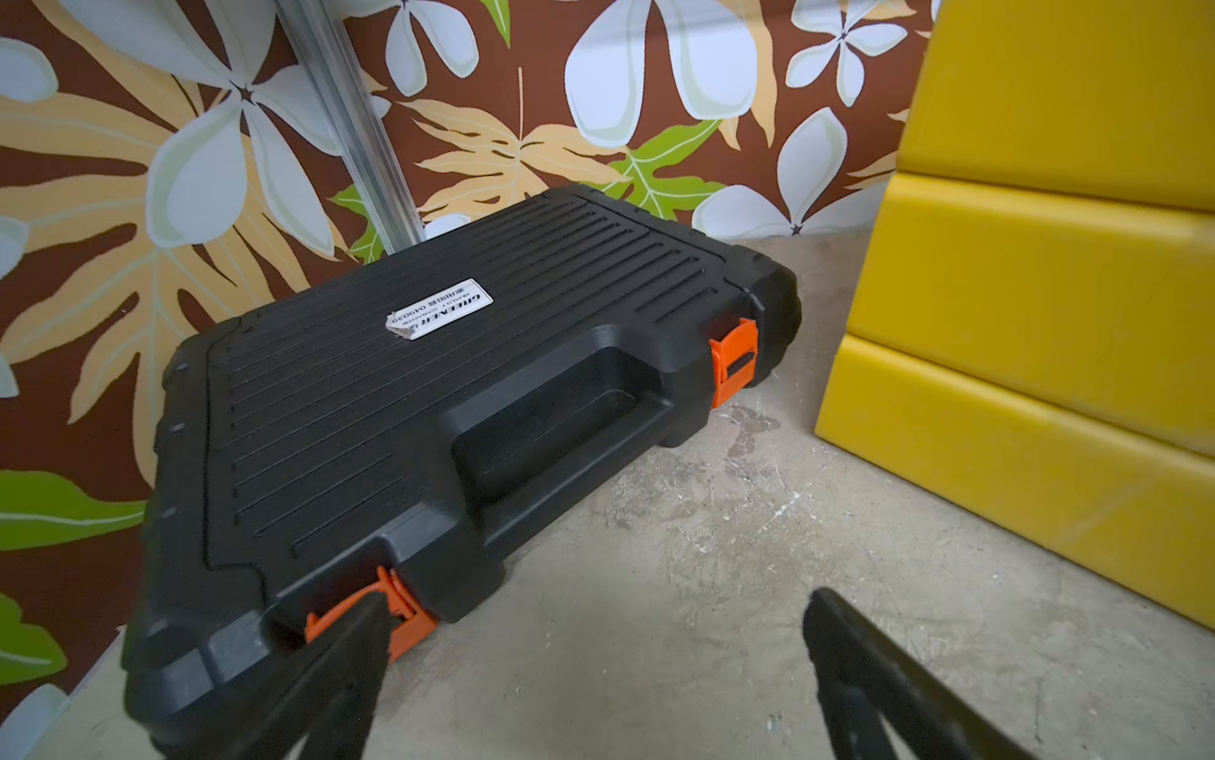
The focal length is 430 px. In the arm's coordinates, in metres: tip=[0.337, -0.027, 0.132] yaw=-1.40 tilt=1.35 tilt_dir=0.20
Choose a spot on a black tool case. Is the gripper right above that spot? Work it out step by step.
Black tool case: at (460, 394)
Spot straight below the gripper: (637, 752)
Offset right in the picture: about -0.079 m
Offset up in the picture: about 0.124 m
Picture right, in the arm's axes = (cos(yaw), sin(yaw)) = (cos(-1.40), sin(-1.40)) = (0.170, -0.985)
Picture up, in the arm's axes = (-sin(yaw), cos(yaw)) = (0.985, 0.170)
Move = offset right * picture right + offset up * picture up = -0.079 * (0.170, -0.985) + 0.124 * (0.985, 0.170) = (0.109, 0.099) m
Target = tip + move = (0.337, -0.027) + (0.109, 0.099) = (0.446, 0.072) m
Distance to move = sqrt(0.109^2 + 0.099^2) = 0.147 m
Lined up (within 0.02 m)? 0.147 >= 0.02, so no
